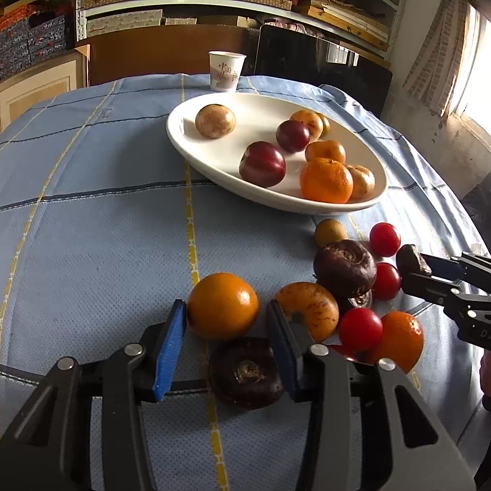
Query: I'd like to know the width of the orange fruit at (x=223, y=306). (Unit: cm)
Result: Approximately 3.8 cm
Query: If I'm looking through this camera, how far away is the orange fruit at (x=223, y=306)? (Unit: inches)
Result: Approximately 4.4 in
